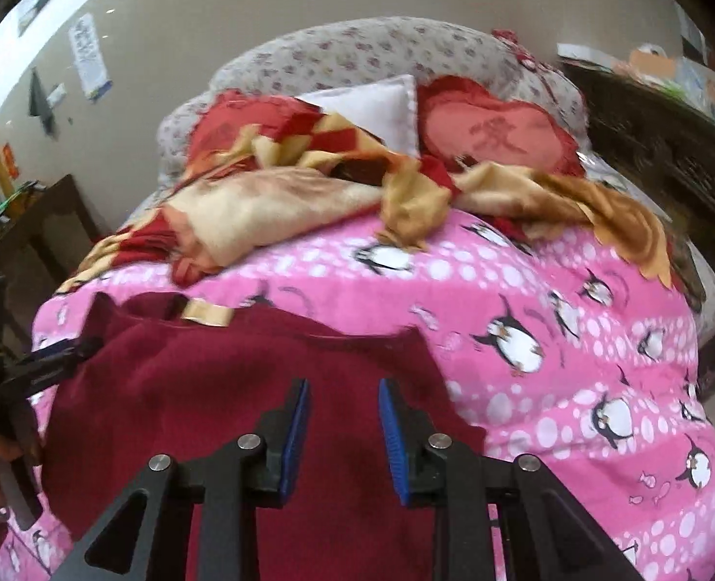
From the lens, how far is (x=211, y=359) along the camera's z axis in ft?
0.508

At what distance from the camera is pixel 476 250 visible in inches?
9.77

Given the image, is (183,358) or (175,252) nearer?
(183,358)

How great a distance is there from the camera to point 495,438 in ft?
0.565

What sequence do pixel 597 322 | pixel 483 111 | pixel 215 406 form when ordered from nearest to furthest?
1. pixel 215 406
2. pixel 597 322
3. pixel 483 111

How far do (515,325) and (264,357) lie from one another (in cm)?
17.2

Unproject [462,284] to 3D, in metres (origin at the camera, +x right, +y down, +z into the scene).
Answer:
(0.079, -0.005, 0.217)

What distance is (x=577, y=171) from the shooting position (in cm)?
51.6

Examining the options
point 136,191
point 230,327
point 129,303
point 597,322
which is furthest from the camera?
point 136,191

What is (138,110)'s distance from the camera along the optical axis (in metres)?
0.883

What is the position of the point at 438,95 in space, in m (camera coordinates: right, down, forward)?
(0.209, -0.497, 0.622)

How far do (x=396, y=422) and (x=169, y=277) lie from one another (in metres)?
0.303

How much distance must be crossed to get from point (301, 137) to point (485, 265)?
324mm

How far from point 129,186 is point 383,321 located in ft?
5.282

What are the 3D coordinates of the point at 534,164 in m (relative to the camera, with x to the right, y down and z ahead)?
(0.377, -0.274, 0.516)

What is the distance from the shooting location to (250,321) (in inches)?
7.89

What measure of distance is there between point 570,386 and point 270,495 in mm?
211

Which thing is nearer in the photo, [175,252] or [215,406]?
[215,406]

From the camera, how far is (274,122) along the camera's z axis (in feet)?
1.709

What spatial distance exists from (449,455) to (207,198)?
0.318 meters

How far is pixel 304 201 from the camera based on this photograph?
0.930 ft

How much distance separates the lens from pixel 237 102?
0.588 metres

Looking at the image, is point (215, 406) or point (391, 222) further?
point (391, 222)
